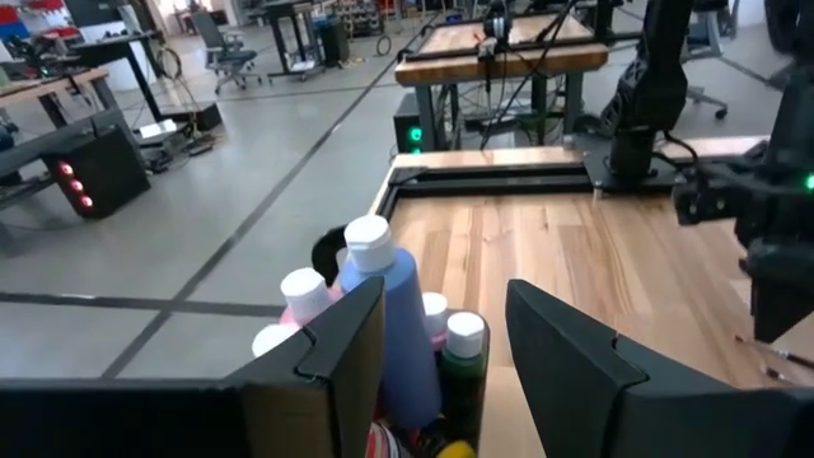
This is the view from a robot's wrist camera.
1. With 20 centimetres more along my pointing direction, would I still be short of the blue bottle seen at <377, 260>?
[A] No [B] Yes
A
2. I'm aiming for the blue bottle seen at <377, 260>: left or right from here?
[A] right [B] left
B
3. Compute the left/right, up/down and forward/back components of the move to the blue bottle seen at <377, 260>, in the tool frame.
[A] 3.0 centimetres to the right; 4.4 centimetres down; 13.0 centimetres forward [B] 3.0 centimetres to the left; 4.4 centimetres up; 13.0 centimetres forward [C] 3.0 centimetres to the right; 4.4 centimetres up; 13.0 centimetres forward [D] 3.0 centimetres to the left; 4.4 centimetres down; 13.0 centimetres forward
D
